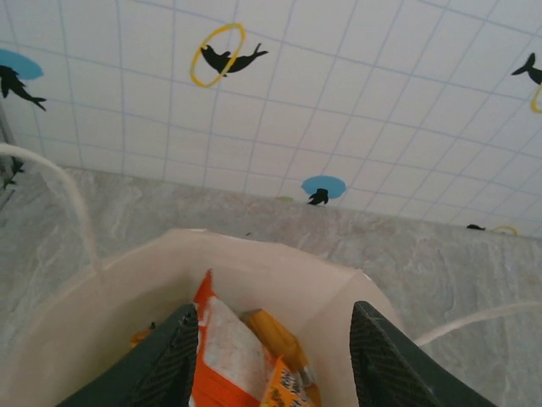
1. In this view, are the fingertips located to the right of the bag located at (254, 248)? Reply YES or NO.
YES
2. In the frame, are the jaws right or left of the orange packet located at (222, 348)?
right
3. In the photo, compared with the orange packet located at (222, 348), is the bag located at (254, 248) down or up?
up
